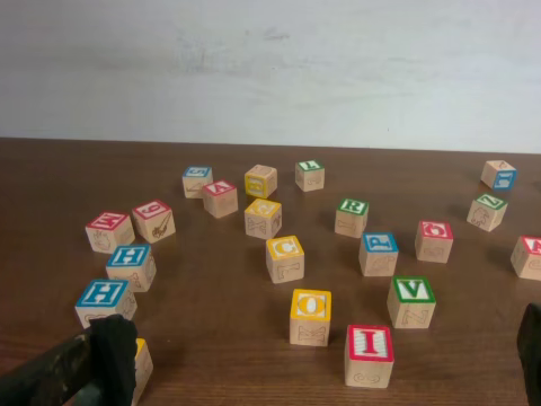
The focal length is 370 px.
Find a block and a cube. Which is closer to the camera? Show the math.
Block: pixel (369, 344), depth ≈ 25.4 cm
Cube: pixel (108, 230), depth ≈ 36.1 cm
Comparison: 25.4 < 36.1
Closer to the camera: block
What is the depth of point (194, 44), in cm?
53.4
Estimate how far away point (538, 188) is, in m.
0.54
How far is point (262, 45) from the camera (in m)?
0.54
